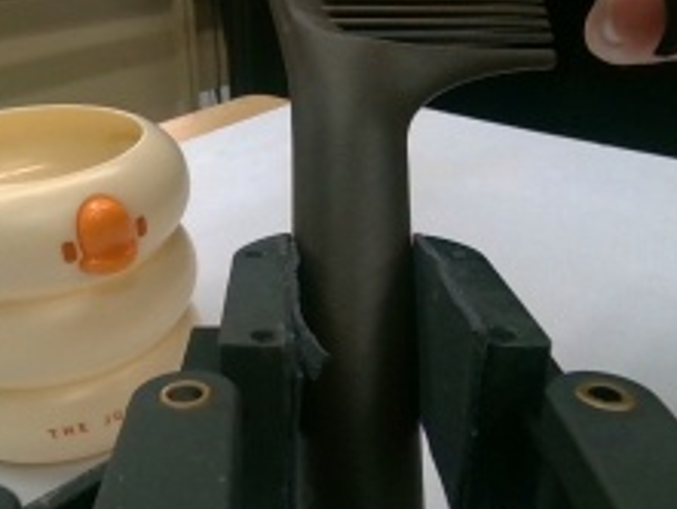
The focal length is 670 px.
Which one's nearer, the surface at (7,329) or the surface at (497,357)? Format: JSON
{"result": "surface at (497,357)"}
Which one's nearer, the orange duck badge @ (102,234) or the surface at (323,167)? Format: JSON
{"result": "surface at (323,167)"}
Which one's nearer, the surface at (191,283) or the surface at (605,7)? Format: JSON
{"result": "surface at (605,7)"}
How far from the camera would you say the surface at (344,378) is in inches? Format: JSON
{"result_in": 3.5}
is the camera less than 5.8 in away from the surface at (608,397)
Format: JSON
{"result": true}
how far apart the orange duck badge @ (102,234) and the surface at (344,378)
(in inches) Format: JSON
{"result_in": 4.3}
